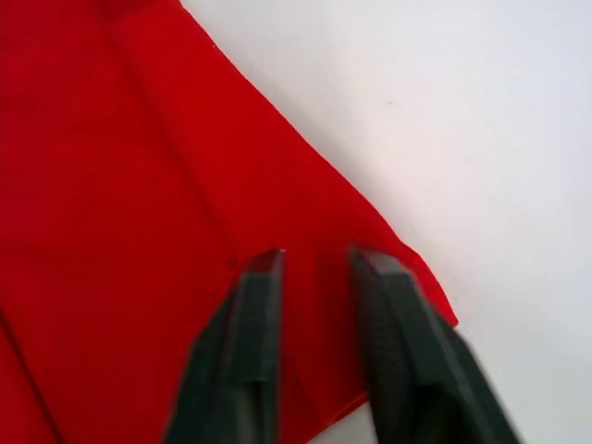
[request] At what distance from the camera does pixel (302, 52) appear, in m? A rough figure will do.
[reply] 0.14
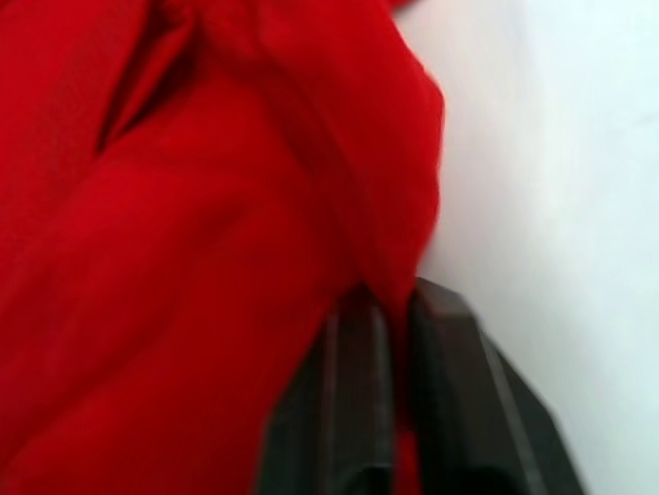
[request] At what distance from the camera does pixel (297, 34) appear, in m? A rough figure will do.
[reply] 0.08
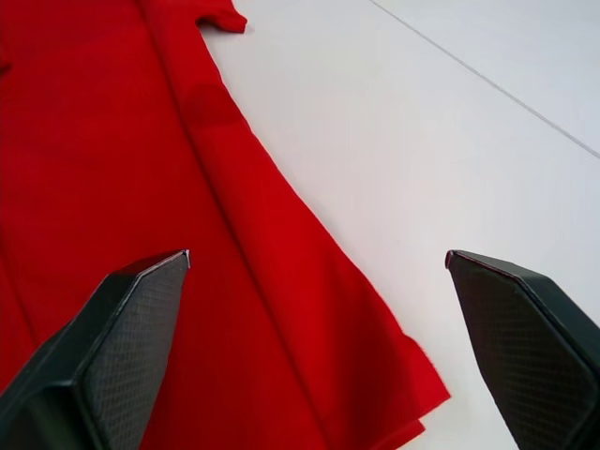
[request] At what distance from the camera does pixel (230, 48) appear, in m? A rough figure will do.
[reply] 0.28
